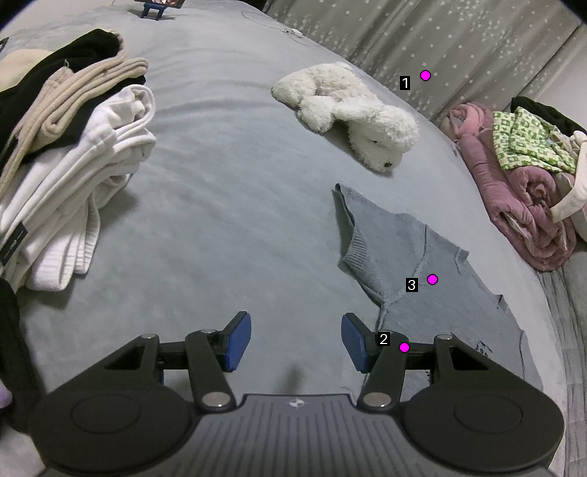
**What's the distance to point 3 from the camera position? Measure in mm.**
362 mm.

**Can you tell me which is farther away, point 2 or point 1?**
Point 1.

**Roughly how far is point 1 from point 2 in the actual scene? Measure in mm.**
2477 mm.

